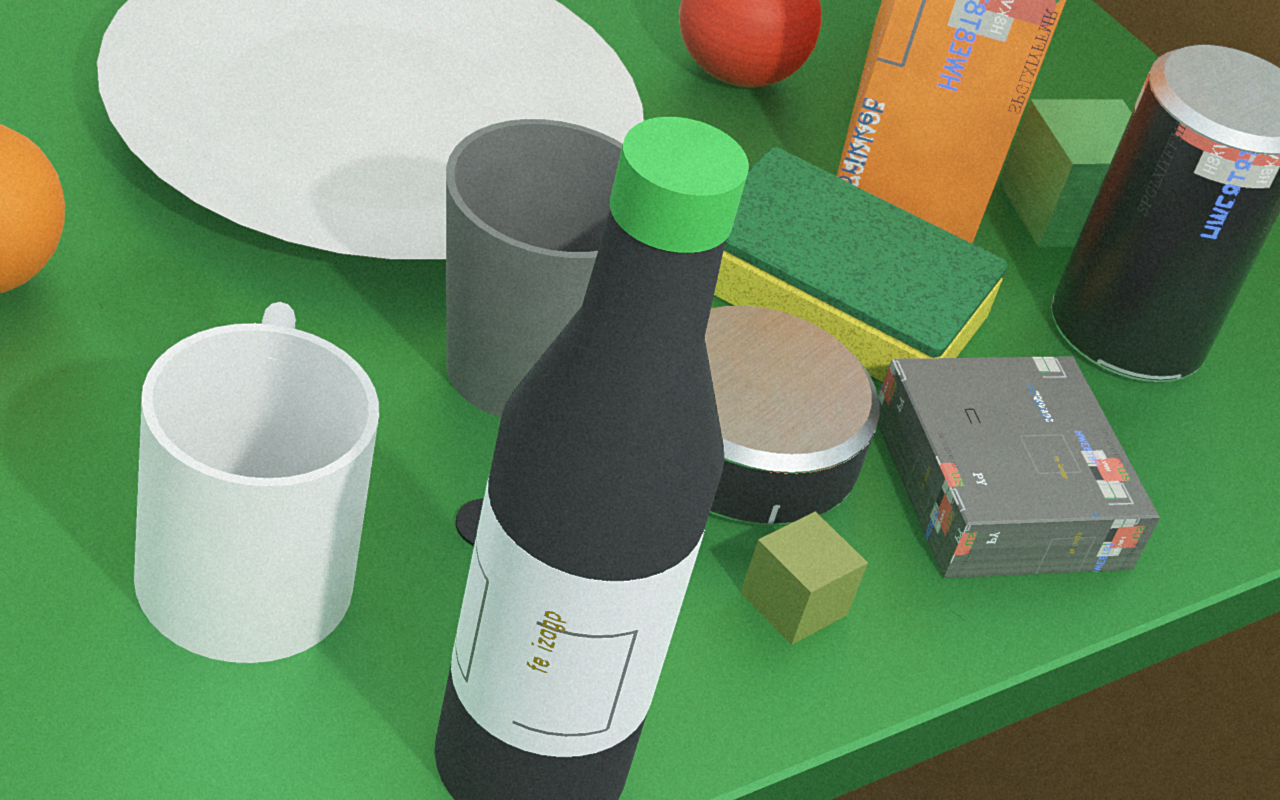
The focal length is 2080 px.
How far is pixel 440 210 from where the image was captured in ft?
2.68

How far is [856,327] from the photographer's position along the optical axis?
0.79 meters

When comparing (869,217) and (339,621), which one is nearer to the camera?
(339,621)

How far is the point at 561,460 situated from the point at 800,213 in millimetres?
323

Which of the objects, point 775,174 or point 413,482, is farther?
point 775,174

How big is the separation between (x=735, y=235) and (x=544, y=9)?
0.17 metres

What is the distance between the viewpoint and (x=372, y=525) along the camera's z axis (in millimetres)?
697

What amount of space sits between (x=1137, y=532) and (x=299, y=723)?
0.992 feet

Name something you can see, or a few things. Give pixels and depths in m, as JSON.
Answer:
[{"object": "cup", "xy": [505, 275], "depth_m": 0.693}, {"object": "can", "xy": [786, 415], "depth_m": 0.724}]

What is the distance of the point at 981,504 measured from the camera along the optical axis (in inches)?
28.30

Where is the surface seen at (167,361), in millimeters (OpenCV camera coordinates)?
(-141, -11, 621)

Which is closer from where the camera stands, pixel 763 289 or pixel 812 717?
pixel 812 717

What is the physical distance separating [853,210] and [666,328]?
342 mm

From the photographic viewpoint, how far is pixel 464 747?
606 millimetres

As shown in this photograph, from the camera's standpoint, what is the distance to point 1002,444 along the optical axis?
0.74m

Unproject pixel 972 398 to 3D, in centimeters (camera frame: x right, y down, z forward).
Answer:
(12.1, -0.1, 75.9)

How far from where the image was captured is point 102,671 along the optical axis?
632 millimetres

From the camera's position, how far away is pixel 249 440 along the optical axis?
26.40 inches
